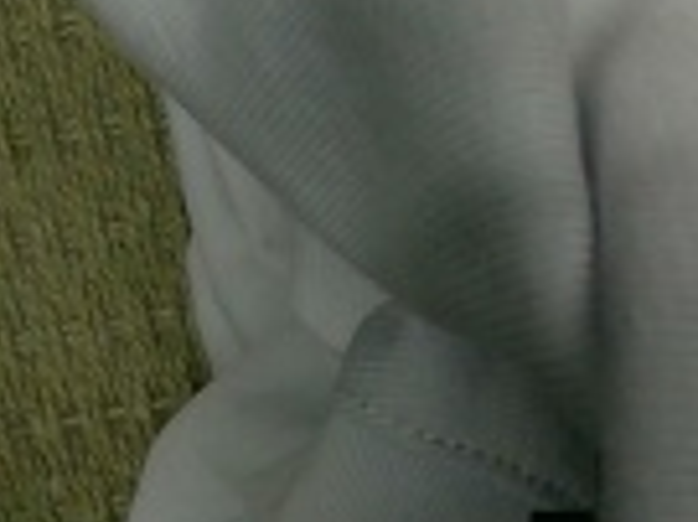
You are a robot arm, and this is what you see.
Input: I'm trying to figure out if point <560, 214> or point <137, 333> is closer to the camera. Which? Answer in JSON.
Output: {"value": "point <560, 214>"}
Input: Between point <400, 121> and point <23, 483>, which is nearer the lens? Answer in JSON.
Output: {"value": "point <400, 121>"}
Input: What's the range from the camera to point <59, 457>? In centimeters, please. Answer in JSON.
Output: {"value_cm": 32.2}
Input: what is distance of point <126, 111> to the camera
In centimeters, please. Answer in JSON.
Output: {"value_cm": 31.7}
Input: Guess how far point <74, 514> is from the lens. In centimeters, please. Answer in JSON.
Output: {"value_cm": 32.2}
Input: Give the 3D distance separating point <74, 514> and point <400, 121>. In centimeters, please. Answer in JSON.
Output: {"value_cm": 26.2}
